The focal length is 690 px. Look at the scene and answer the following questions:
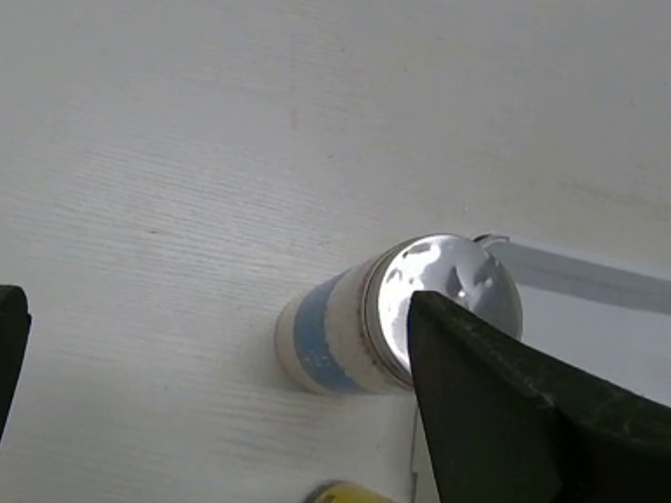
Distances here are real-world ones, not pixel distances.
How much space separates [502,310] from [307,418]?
0.160 metres

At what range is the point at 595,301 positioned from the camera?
44.4 centimetres

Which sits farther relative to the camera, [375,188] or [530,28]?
[530,28]

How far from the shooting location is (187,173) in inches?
15.21

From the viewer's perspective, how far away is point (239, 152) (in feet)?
1.309

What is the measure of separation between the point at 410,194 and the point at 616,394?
0.339 meters

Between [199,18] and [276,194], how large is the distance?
12.0 centimetres

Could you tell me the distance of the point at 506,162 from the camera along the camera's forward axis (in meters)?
0.456

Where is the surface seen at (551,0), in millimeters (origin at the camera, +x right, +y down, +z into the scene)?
(150, -177, 498)

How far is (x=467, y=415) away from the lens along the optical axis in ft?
0.372

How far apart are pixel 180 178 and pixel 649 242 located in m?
0.308

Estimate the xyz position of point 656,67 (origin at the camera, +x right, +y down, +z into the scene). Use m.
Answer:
(0.225, -0.131, 0.513)

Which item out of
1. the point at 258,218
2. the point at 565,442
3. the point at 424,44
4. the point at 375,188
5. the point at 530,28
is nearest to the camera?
the point at 565,442

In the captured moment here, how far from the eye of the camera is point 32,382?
336 millimetres

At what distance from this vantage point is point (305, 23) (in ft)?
1.418

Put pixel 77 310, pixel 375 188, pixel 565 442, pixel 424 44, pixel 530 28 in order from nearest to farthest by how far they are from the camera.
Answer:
pixel 565 442 < pixel 77 310 < pixel 375 188 < pixel 424 44 < pixel 530 28

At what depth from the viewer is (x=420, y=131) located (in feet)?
1.446

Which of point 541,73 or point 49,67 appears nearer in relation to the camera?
point 49,67

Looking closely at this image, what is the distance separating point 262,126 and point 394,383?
0.204 m

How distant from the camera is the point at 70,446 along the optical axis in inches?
13.24

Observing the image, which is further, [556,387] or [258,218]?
[258,218]

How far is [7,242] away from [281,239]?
0.152 m

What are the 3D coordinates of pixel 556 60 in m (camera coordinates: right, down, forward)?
(0.150, -0.132, 0.487)
